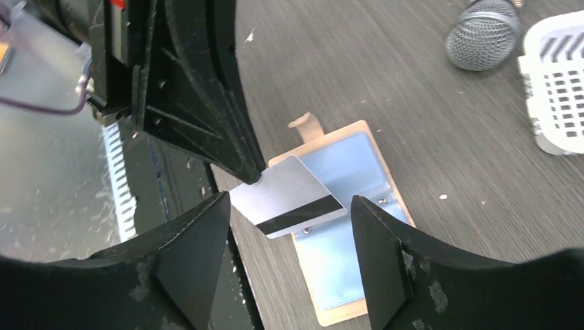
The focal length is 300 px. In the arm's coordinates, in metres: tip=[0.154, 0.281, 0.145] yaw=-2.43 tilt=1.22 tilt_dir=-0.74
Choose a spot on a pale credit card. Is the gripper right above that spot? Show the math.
Pale credit card: at (286, 203)
Going straight down, the gripper lands at: (312, 214)
Error right in the picture ≈ -0.017 m
Error up in the picture ≈ 0.008 m
Picture right, in the arm's axes = (cos(yaw), sin(yaw)) = (cos(-2.43), sin(-2.43)) = (-0.757, -0.653)
Picture up, in the arm's axes = (-sin(yaw), cos(yaw)) = (0.653, -0.757)
Move = error right * picture right + error up * picture up = -0.017 * (-0.757, -0.653) + 0.008 * (0.653, -0.757) = (0.018, 0.005) m
Target = tip + move = (0.154, 0.281) + (0.018, 0.005) = (0.172, 0.286) m
Length of the move = sqrt(0.018^2 + 0.005^2) = 0.019 m
Lined up (within 0.02 m)? 0.019 < 0.02, so yes
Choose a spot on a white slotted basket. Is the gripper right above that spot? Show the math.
White slotted basket: at (552, 60)
Going straight down, the gripper lands at: (312, 214)
Error right in the picture ≈ 0.189 m
Error up in the picture ≈ 0.130 m
Picture right, in the arm's axes = (cos(yaw), sin(yaw)) = (cos(-2.43), sin(-2.43)) = (-0.757, -0.653)
Picture up, in the arm's axes = (-sin(yaw), cos(yaw)) = (0.653, -0.757)
Move = error right * picture right + error up * picture up = 0.189 * (-0.757, -0.653) + 0.130 * (0.653, -0.757) = (-0.058, -0.222) m
Target = tip + move = (0.154, 0.281) + (-0.058, -0.222) = (0.096, 0.059) m
Length of the move = sqrt((-0.058)^2 + (-0.222)^2) = 0.229 m
Lined up (within 0.02 m)? 0.229 >= 0.02, so no
